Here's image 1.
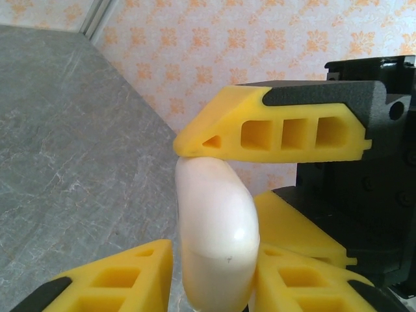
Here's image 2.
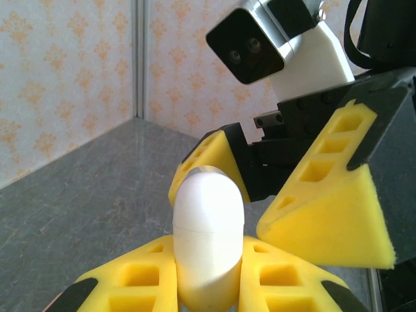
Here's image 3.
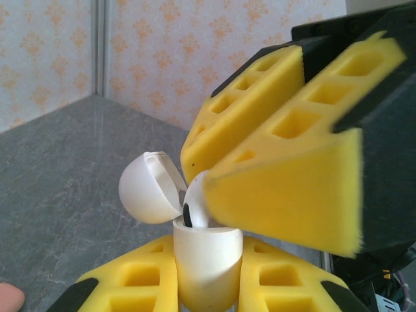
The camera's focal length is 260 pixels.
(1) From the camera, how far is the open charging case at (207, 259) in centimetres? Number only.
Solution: 6.7
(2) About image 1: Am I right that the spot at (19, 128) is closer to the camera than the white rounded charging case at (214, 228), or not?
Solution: No.
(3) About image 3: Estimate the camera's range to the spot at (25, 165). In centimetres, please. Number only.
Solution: 49.1
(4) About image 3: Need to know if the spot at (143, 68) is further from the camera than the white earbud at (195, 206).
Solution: Yes.
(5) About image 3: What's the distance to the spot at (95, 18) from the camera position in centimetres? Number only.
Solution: 69.8
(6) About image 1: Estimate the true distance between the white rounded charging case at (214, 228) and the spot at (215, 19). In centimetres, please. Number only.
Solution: 67.4
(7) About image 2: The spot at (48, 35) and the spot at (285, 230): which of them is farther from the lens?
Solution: spot at (48, 35)
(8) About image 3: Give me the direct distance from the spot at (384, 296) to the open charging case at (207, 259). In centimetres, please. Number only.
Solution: 55.0
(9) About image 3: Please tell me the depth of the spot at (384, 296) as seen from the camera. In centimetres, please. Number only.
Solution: 45.4
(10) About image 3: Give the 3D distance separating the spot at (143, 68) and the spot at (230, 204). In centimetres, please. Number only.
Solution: 76.7
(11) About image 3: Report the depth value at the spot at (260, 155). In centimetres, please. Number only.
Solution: 6.1
